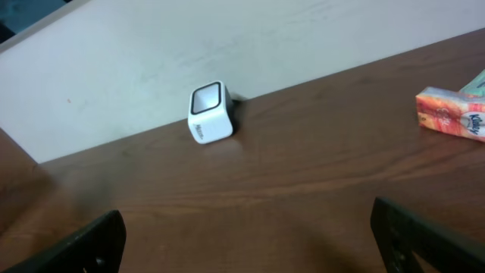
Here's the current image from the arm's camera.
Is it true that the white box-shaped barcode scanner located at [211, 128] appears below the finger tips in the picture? No.
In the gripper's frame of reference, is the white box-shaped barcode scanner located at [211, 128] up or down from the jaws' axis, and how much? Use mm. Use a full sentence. The TCP, moving up or down in the end effector's frame to center on the white box-shaped barcode scanner located at [211, 128], needs to go 119 mm down.
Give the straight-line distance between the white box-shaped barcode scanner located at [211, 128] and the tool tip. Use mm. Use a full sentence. From the end effector fingertips to the white box-shaped barcode scanner located at [211, 128] it is 400 mm.
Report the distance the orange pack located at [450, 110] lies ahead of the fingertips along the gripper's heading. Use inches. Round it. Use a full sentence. Ignoring sideways offset, the orange pack located at [450, 110] is ahead of the fingertips along the gripper's pointing direction by 8 in.
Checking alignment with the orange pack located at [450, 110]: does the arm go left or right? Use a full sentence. Relative to the end effector, the orange pack located at [450, 110] falls on the right.
